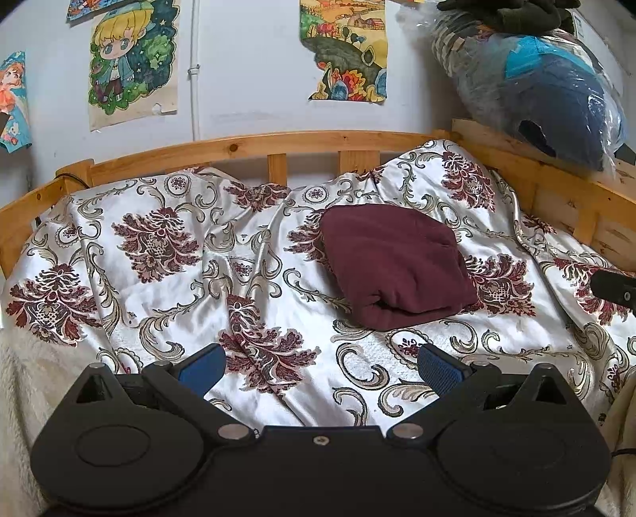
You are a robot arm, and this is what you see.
camera depth of the point at column 459, row 335: 0.344 m
more remote of the point at column 511, row 180 and the floral satin bedspread at column 167, row 278: the point at column 511, row 180
dark red garment position in the image: column 395, row 266
wooden bed rail pixel: column 254, row 146
the point at column 555, row 416 camera range: 0.052 m
